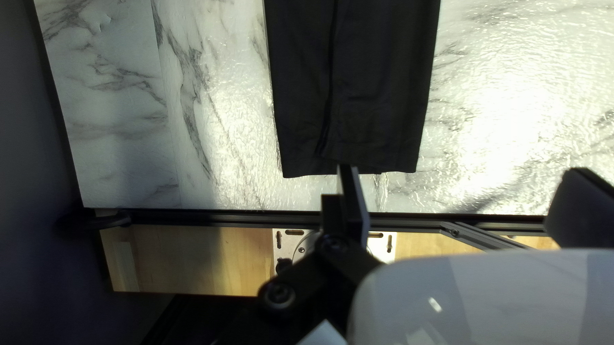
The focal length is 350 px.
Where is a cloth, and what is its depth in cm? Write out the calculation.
Location: (352, 46)
Edges: (272, 88), (428, 88)
Size in the image = 428 - 272 = 156 px
True size: about 19.9 cm
Depth = focal length * true size / size in the image = 350 * 19.9 / 156 = 44.6 cm
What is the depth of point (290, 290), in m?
0.098
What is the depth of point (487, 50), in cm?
42.7
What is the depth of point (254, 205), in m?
0.523
